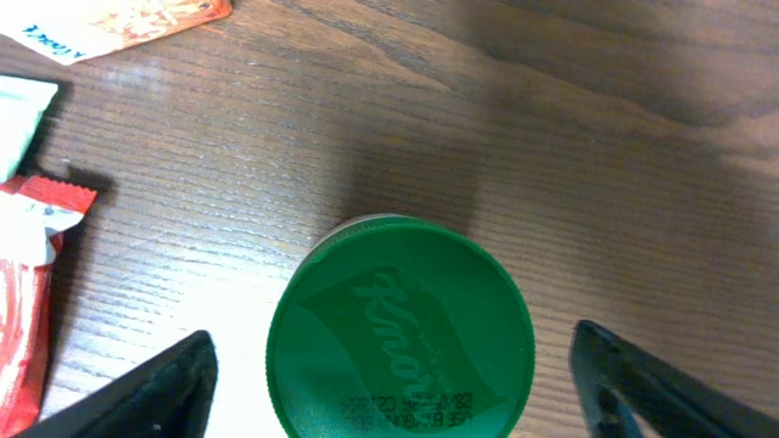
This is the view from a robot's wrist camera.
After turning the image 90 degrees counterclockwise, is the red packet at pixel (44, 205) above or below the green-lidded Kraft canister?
below
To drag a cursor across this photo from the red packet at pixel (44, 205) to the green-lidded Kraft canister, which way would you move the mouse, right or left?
right
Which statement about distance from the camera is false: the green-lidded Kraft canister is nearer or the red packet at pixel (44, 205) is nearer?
the red packet is nearer
